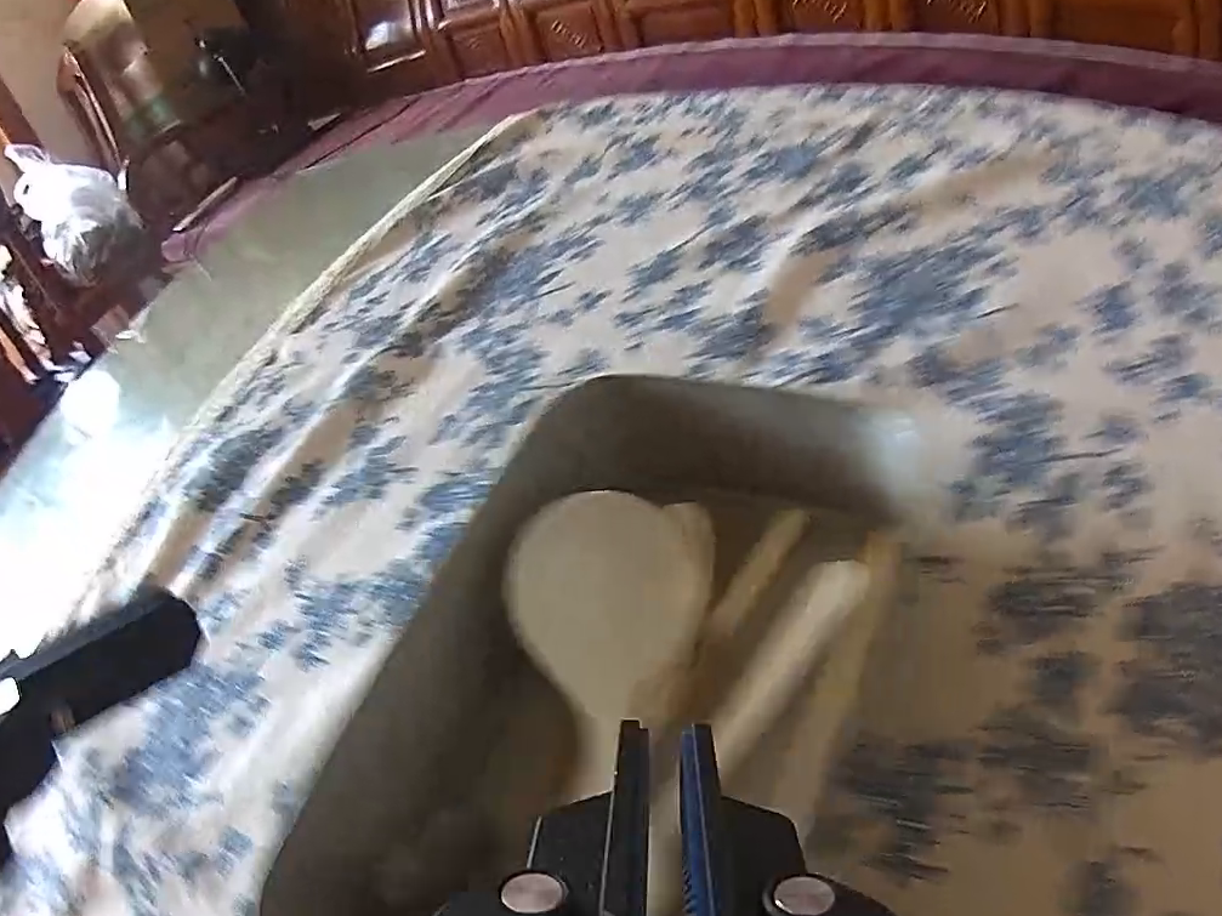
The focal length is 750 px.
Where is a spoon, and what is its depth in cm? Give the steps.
Position in the image: (604, 586)
Edge pixels: (535, 661), (707, 602)
Span in the image = √((707 − 535)² + (661 − 602)²) = 182 px
True span ≈ 5.5 cm
Depth = focal length × true span ÷ span in the image = 750 × 5.5 ÷ 182 = 22.7 cm
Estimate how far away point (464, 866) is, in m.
0.212
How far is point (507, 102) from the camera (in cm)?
105.2
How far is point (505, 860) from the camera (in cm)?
20.9
